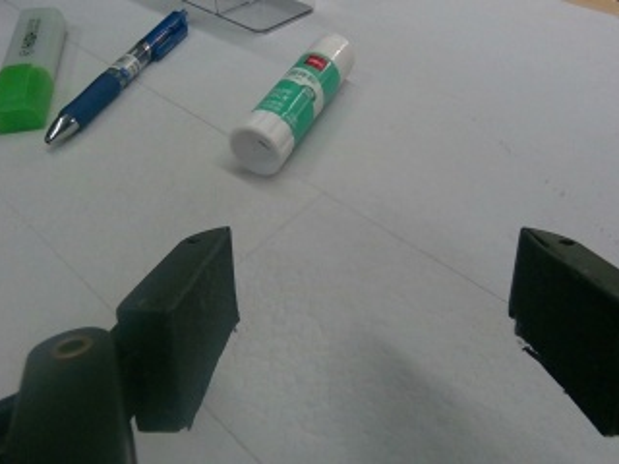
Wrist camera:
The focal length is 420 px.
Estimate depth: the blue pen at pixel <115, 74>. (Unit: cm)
23.3 centimetres
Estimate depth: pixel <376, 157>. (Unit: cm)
20.0 centimetres
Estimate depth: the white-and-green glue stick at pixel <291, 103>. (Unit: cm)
18.8 centimetres
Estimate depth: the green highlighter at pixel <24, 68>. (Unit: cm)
22.7 centimetres
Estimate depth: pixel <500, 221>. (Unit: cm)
17.3 centimetres
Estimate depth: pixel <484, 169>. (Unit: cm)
19.5 centimetres
